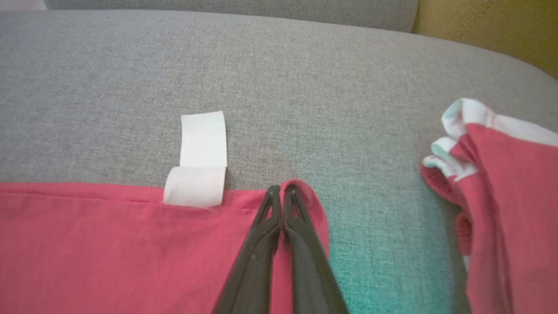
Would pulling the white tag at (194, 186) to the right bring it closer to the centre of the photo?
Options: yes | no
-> yes
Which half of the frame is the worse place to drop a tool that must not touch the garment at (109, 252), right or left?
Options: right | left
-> left
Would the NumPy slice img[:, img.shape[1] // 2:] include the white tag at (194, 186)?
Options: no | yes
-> no
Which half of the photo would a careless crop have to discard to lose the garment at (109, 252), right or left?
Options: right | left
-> left
